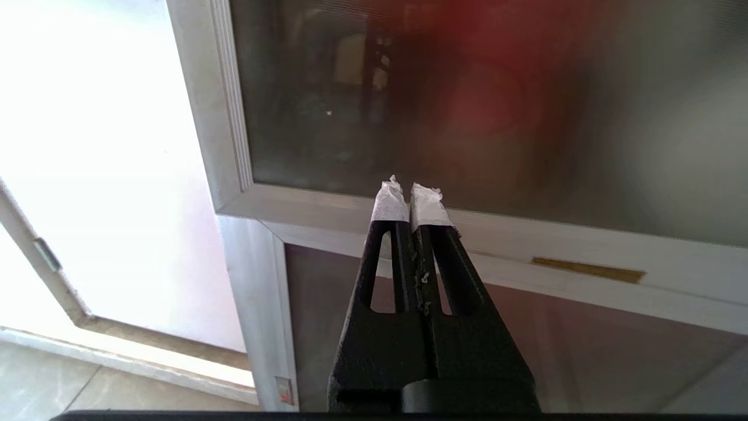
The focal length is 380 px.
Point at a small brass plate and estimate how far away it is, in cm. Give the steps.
Position in the image: (587, 269)
Endpoints: (531, 260), (642, 278)
Apparent size = √((642 - 531)² + (278 - 260)²) = 112 px
True size ≈ 8.9 cm
Distance = focal length · true size / apparent size = 380 · 8.9 / 112 = 30.2 cm
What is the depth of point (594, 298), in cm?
31.9
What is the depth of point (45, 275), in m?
0.90
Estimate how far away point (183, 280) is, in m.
0.82
